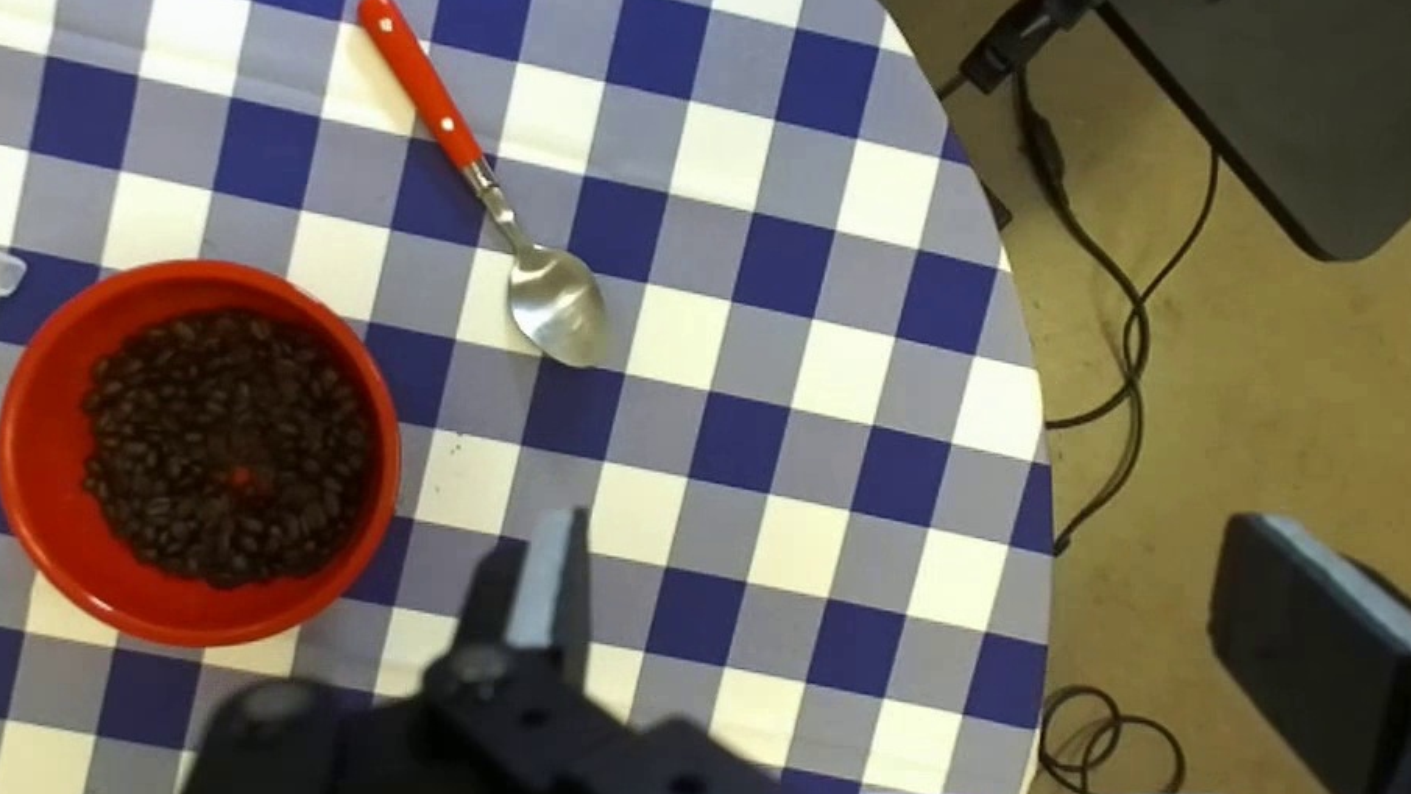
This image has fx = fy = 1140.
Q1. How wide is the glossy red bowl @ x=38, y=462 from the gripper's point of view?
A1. 6.3 inches

